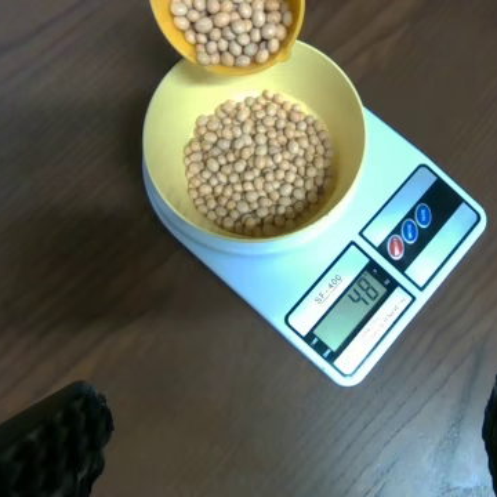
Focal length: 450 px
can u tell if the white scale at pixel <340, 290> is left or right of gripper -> right
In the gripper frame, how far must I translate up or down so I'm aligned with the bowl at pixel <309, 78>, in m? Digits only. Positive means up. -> 0.047
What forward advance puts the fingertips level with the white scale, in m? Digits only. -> 0.174
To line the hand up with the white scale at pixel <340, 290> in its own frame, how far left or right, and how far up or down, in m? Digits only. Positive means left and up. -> -0.026, -0.077
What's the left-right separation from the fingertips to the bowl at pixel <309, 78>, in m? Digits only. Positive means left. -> -0.006
